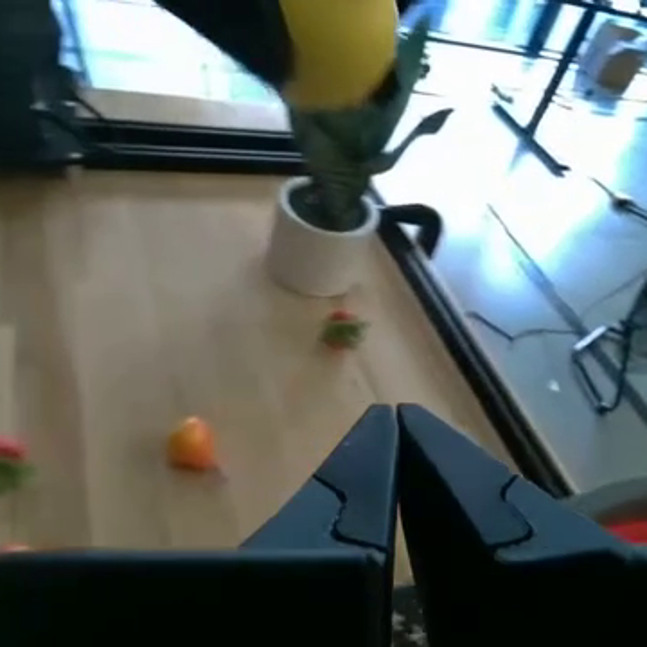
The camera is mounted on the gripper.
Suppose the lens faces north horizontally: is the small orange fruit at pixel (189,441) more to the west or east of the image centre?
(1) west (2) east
1
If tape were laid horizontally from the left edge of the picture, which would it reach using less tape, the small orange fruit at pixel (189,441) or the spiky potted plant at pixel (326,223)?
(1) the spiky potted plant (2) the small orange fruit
2
